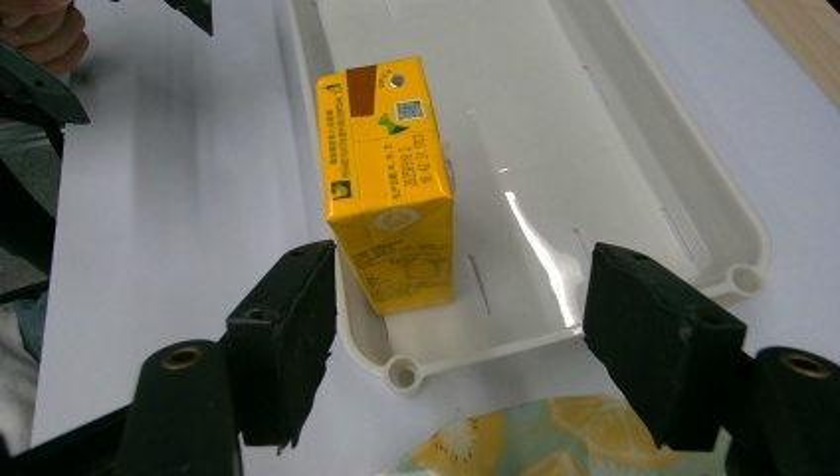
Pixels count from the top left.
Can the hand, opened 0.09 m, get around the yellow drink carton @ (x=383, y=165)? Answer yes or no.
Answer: yes
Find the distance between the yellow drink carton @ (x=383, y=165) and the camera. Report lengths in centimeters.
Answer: about 14.1 cm
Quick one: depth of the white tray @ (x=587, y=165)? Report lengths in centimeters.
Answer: about 27.0 cm
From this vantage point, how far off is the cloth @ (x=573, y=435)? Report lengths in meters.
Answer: about 0.151 m
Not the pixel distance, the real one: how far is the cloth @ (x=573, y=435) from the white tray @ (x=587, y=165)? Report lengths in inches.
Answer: about 6.8 in
